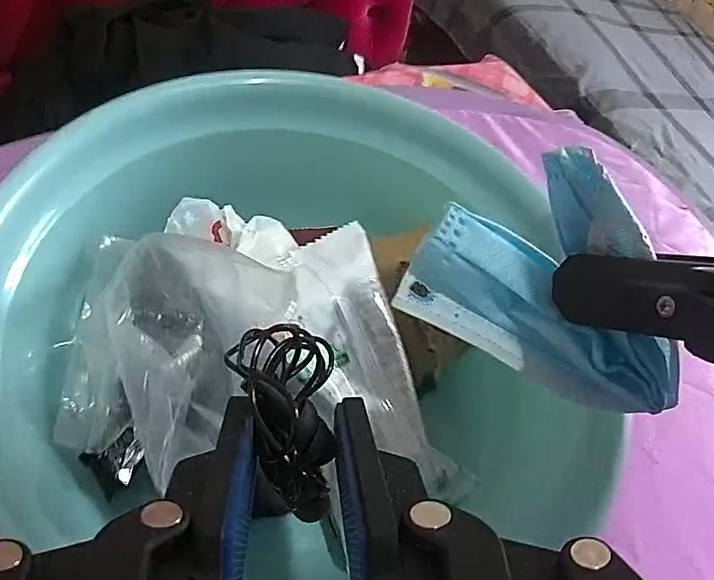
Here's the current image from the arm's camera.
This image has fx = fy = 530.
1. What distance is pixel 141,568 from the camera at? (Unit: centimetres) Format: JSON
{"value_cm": 6.4}
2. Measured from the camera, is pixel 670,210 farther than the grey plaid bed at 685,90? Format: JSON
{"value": false}
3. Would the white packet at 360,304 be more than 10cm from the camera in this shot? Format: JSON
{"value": true}
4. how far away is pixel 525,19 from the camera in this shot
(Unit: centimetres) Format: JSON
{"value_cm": 99.3}
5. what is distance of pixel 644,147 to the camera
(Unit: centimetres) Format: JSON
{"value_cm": 86.1}
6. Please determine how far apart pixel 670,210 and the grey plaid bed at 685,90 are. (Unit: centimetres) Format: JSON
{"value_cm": 104.5}
